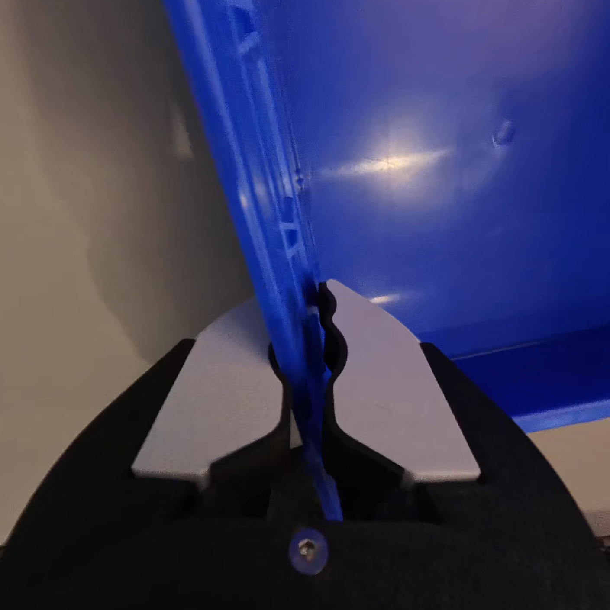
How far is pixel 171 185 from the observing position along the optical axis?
0.518ft

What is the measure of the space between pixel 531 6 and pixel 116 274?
0.213 metres

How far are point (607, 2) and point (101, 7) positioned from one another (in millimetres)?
191

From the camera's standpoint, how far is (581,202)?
175mm

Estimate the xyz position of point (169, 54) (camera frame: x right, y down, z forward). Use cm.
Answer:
(-5.1, -9.4, 13.4)

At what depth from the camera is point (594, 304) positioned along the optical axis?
8.16 inches

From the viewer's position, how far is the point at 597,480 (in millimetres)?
307

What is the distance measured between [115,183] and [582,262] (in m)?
0.244

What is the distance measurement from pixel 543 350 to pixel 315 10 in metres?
0.216

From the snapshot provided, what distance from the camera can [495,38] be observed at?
0.137 m

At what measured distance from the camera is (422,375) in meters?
0.085

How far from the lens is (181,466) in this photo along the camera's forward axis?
64 mm

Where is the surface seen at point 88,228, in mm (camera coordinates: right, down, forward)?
(-101, -36, 166)

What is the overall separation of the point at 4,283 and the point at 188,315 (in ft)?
0.292

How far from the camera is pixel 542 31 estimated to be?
0.451ft

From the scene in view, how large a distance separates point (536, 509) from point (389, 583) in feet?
0.100

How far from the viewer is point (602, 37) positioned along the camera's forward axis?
0.460 feet

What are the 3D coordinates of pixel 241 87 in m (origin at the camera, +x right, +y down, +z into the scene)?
(-0.014, -0.048, 0.078)
